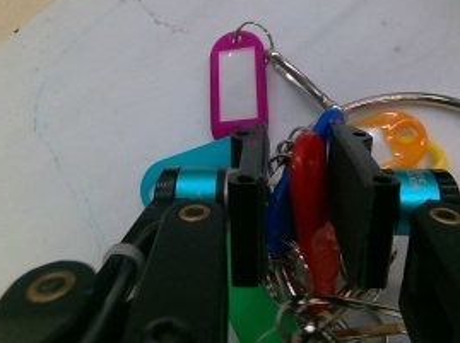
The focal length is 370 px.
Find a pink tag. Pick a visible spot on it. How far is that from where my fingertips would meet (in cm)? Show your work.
Where the fingertips would meet: pixel (293, 162), depth ≈ 11.4 cm
Pink tag: pixel (238, 50), depth ≈ 14.8 cm
Ahead = object depth - fingertip depth = 14.8 - 11.4 = 3.4 cm
Right of the fingertips ≈ -1.9 cm
Down from the fingertips ≈ -4.2 cm
Total distance = √(ahead² + right² + down²) = √(3.4² + (-1.9)² + (-4.2)²) = 5.7 cm
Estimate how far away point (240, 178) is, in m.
0.08
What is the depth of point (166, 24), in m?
0.17
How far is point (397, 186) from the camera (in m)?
0.07
